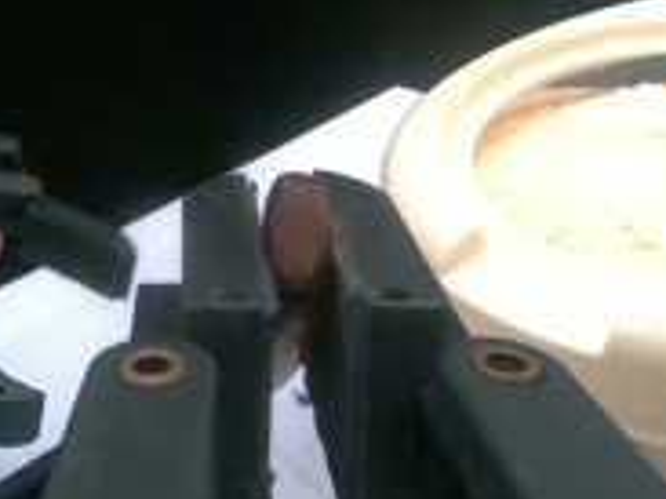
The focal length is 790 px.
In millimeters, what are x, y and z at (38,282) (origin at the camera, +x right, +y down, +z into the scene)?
(-198, 23, 511)

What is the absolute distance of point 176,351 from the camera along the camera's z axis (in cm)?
7.2

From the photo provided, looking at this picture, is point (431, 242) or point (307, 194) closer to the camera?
point (307, 194)

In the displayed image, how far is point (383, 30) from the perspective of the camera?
1.525 m

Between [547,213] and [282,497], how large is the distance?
0.183m

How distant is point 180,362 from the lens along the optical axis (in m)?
0.071

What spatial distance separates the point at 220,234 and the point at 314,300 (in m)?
0.013

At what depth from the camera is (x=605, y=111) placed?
10.39 inches

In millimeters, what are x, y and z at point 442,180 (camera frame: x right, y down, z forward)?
(28, -19, 217)

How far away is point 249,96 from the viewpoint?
139.5 centimetres

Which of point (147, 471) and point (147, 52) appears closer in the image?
point (147, 471)

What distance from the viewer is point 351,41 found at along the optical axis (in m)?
1.490

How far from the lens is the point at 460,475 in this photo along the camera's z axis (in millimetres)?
76

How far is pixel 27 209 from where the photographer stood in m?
0.249

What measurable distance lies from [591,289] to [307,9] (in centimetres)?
131.1

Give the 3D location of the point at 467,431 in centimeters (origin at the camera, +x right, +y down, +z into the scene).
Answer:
(1.1, 1.5, 6.9)

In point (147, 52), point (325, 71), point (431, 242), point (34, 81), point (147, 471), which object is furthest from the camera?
point (325, 71)

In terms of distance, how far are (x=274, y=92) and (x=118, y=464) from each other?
1.404m

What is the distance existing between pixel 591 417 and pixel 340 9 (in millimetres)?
1451

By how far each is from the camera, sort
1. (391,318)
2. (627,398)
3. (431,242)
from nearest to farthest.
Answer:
1. (391,318)
2. (627,398)
3. (431,242)

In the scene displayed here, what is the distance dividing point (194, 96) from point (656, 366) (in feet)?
4.069

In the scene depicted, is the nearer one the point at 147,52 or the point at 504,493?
the point at 504,493

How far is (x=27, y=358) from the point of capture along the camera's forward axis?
0.444 meters
